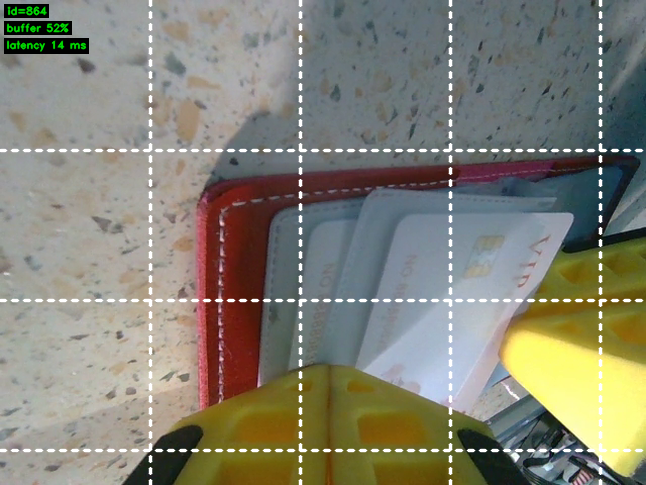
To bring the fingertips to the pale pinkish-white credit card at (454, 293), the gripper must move 32 millimetres right, 16 millimetres up and 16 millimetres forward.
